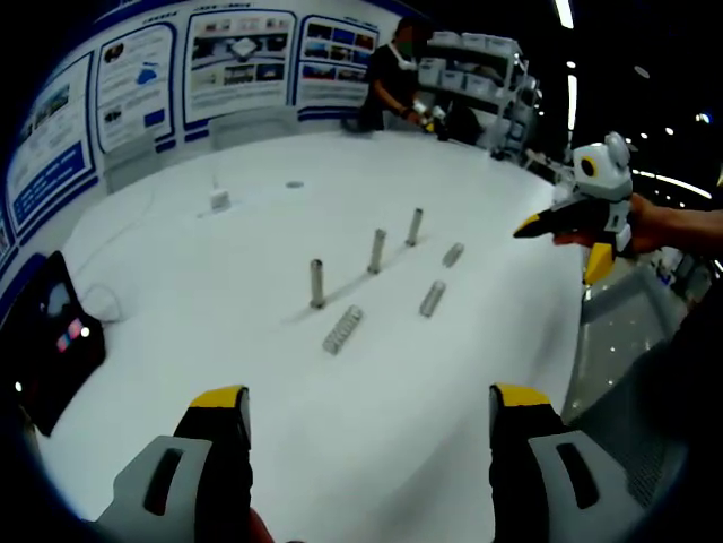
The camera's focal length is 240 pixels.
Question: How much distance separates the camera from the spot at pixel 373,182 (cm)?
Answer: 53.0 cm

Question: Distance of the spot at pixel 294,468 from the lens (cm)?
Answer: 13.1 cm

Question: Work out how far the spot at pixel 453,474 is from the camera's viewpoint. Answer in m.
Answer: 0.134 m

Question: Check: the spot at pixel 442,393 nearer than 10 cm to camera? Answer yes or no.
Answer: No

